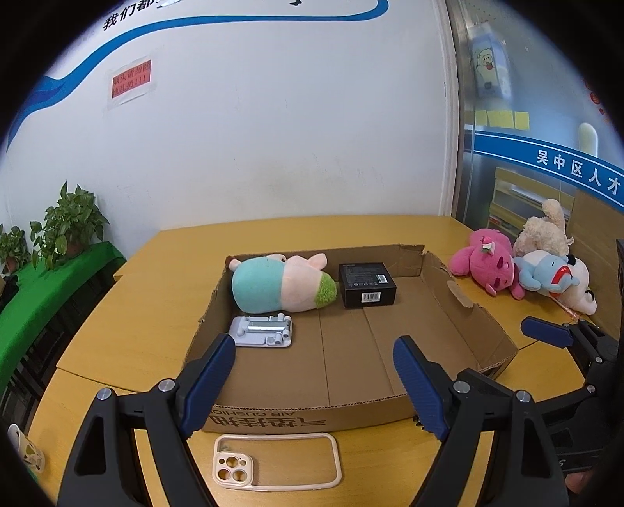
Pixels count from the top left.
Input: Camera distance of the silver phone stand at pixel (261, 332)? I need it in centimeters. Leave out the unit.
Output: 38.1
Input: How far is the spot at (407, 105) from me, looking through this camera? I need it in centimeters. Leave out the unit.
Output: 75.7
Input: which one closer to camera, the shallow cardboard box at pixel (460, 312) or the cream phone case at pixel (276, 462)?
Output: cream phone case
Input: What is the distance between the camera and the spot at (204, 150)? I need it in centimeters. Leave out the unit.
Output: 78.7
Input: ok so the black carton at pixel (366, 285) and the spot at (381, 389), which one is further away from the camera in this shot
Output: black carton at pixel (366, 285)
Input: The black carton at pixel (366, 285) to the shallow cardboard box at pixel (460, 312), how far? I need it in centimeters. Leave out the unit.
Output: 19.1
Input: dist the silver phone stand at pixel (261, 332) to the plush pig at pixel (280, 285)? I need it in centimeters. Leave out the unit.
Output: 8.5
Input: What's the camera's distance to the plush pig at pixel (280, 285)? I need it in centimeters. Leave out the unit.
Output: 40.3
